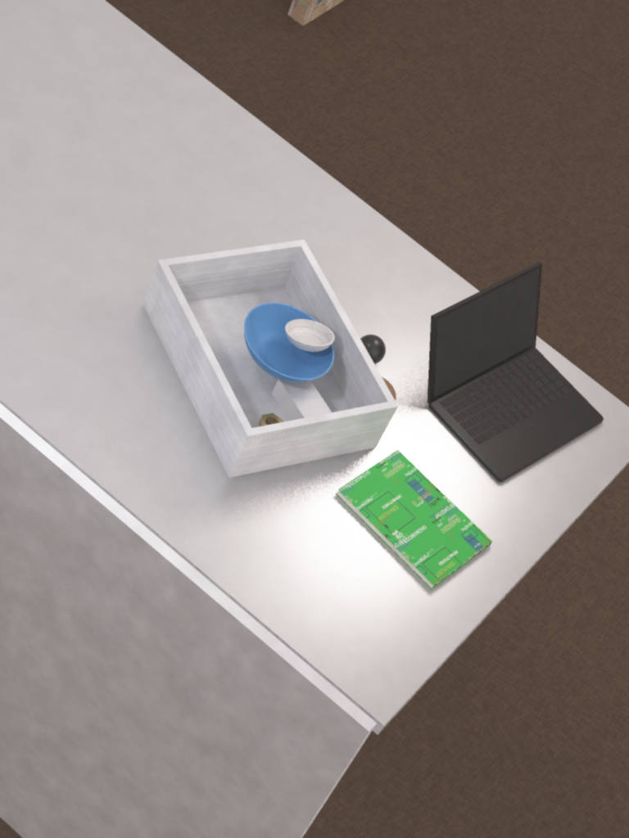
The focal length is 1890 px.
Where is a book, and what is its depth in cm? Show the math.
Position in the image: (414, 518)
Edges: (366, 470), (462, 565)
Size in the image = sqrt((462 - 366)^2 + (565 - 470)^2) = 135 px
Physical size: about 24.1 cm
Depth = focal length * physical size / size in the image = 1890 * 24.1 / 135 = 337.4 cm
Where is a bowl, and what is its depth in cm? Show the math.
Position in the image: (278, 347)
Edges: (261, 305), (311, 379)
Size in the image = sqrt((311 - 261)^2 + (379 - 305)^2) = 89 px
Physical size: about 16.4 cm
Depth = focal length * physical size / size in the image = 1890 * 16.4 / 89 = 348.3 cm
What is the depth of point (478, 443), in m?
3.462
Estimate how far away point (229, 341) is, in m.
3.448
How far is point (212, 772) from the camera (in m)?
3.078
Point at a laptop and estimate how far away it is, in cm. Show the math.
Position in the image: (502, 379)
Edges: (466, 298), (545, 455)
Size in the image = sqrt((545 - 466)^2 + (455 - 298)^2) = 176 px
Physical size: about 32.9 cm
Depth = focal length * physical size / size in the image = 1890 * 32.9 / 176 = 353.3 cm
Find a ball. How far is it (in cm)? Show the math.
Position in the image: (374, 347)
Edges: (368, 334), (382, 358)
Size in the image = sqrt((382 - 368)^2 + (358 - 334)^2) = 28 px
Physical size: about 5.0 cm
Depth = focal length * physical size / size in the image = 1890 * 5.0 / 28 = 337.5 cm
